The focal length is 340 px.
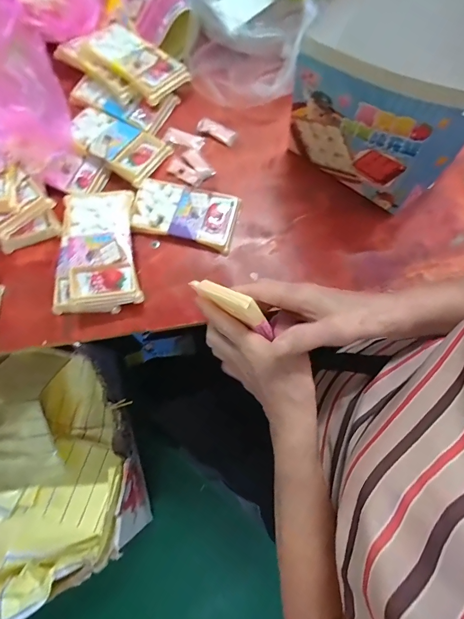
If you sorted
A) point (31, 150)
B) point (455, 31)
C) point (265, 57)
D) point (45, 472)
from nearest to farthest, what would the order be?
point (455, 31)
point (31, 150)
point (265, 57)
point (45, 472)

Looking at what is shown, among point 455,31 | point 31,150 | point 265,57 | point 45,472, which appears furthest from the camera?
point 45,472

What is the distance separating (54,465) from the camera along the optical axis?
0.744 meters

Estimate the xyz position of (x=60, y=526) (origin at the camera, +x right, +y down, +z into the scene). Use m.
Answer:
(-0.388, 0.490, 0.764)

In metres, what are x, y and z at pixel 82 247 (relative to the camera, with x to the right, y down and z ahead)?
(-0.167, -0.069, 0.378)

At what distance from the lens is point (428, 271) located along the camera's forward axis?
16.11 inches

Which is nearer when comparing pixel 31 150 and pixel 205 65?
pixel 31 150

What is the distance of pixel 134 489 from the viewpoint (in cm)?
78.5

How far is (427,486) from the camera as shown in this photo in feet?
0.643

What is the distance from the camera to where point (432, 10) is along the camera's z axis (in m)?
0.338

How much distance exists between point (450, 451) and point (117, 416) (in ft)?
2.293

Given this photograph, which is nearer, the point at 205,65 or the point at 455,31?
the point at 455,31

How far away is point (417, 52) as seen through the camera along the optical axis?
37.6 centimetres

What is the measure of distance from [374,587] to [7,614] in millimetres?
744

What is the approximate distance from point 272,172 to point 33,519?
34.11 inches

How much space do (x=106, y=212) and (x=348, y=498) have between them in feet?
1.222

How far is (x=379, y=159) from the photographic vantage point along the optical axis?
370 millimetres

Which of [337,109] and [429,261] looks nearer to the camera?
[337,109]

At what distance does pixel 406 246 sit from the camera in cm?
41.6

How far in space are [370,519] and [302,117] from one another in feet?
1.299

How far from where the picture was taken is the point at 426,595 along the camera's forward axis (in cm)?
16.7

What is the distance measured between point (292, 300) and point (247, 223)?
0.544 feet

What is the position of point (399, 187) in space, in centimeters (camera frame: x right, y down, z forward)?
(19.1, -13.9, 38.5)
